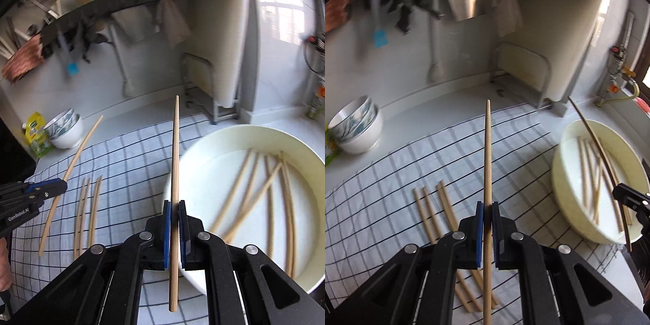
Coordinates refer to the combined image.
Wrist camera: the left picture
Input: For the log: distance between the point at 294,158 and the point at 184,82 (centimetres)? No need to be exact.
Output: 43 centimeters.
Input: Is the point at 139,227 more distant from the camera than 11 centimeters?
Output: Yes.
Input: distance from camera to the point at 92,99 (centimetres)? No need to be exact.
Output: 47 centimeters.
